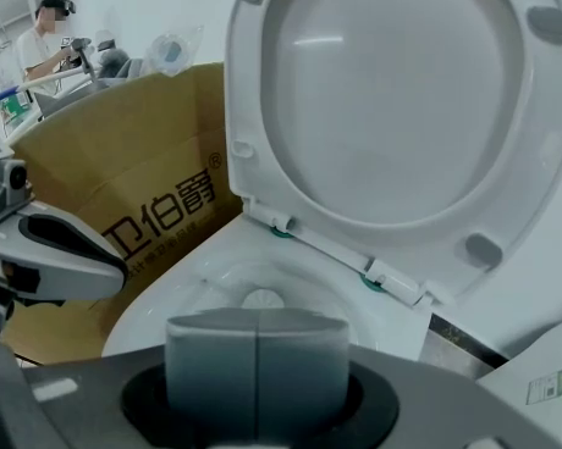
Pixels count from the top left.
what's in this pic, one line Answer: A robot gripper in front of a white toilet, next to a large printed cardboard box, with a person in the background.
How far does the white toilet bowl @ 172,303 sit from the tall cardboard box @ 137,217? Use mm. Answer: The distance from the tall cardboard box @ 137,217 to the white toilet bowl @ 172,303 is 164 mm.
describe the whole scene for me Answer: A wrist or gripper camera is looking down at a white toilet, with grey and black gripper parts along the bottom edge. A big brown cardboard box with dark Chinese lettering stands beside it, and another piece of robot hardware pokes in from the left. Someone in a cap and light top is in the far upper left corner, near some clutter.
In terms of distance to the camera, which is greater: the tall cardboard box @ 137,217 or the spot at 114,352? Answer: Measured from the camera, the farther of the tall cardboard box @ 137,217 and the spot at 114,352 is the tall cardboard box @ 137,217.
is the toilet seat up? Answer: Yes, the seat is raised.
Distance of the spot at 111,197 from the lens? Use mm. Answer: The camera depth at the spot at 111,197 is 223 mm.
